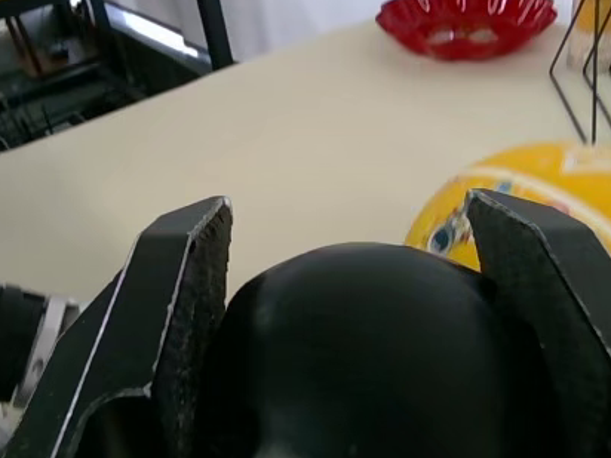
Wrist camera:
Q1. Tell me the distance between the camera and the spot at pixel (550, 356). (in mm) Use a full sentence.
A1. The spot at pixel (550, 356) is at a depth of 73 mm.

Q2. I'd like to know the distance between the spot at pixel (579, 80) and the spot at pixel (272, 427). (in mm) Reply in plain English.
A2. Straight-line distance, the spot at pixel (579, 80) to the spot at pixel (272, 427): 679 mm.

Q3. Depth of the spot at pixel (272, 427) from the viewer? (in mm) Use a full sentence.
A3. The camera is separated from the spot at pixel (272, 427) by 68 mm.

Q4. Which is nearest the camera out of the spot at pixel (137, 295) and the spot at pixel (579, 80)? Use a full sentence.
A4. Weighing the spot at pixel (137, 295) against the spot at pixel (579, 80) for camera distance, the nearer is the spot at pixel (137, 295).

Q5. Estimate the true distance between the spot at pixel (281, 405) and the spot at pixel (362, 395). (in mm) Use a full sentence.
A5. The spot at pixel (281, 405) and the spot at pixel (362, 395) sit about 9 mm from each other.

